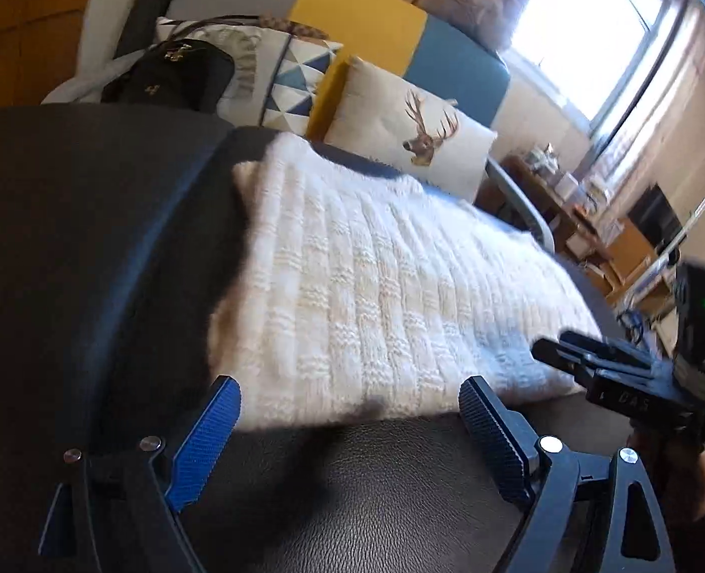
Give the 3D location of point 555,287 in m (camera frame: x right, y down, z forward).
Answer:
(0.256, -0.001, 0.330)

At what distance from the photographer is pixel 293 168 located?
0.772 feet

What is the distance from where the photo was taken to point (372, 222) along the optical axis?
231mm

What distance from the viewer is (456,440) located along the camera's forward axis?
0.555 ft

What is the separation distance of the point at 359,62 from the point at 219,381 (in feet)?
2.783

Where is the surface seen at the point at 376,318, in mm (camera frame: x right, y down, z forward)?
(14, 18, 173)

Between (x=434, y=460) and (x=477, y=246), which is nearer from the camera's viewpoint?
(x=434, y=460)

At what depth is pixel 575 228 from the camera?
37.68 inches

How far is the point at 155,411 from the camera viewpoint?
4.83 inches

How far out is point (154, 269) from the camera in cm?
17.3

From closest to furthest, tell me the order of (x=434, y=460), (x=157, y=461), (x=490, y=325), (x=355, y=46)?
1. (x=157, y=461)
2. (x=434, y=460)
3. (x=490, y=325)
4. (x=355, y=46)

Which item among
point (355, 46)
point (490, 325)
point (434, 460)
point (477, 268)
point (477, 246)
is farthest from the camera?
point (355, 46)

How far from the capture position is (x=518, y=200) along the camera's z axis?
790mm

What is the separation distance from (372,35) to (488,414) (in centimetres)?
93.6

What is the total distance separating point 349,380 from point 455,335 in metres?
0.086

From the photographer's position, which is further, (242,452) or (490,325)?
(490,325)

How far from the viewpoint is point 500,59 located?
75.7 cm

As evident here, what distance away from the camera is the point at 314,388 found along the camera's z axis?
135 millimetres

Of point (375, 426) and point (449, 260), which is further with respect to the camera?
point (449, 260)

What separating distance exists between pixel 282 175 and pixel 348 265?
0.094m

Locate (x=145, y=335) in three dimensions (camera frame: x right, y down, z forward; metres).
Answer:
(-0.117, 0.027, 0.145)

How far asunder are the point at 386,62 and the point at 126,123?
729 mm
